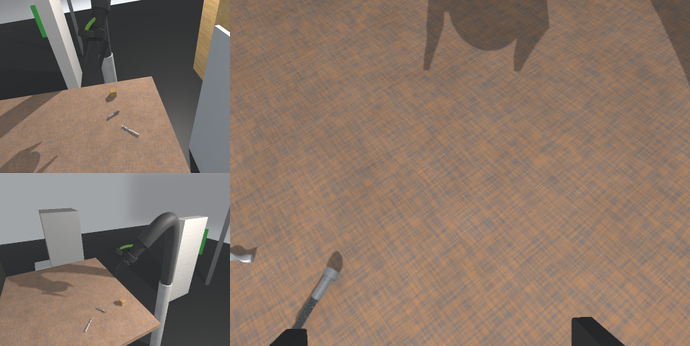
From the viewpoint of this photo, the bolt seen at (317, 295) is 11.6 inches away.
In the depth comparison of the point at (387, 127) and the point at (682, 303), the closer one is the point at (682, 303).
In this image, the depth of the point at (454, 40) is roughly 18.1 inches.
Seen from the camera, the point at (354, 67) lies at a depth of 17.4 inches.
As the crow flies, the point at (683, 279) to the bolt seen at (317, 295) is 11.4 inches.
Of the point at (242, 219) and the point at (630, 4), the one sitting further away is the point at (630, 4).
The point at (683, 279) has a depth from the camera of 11.9 inches.
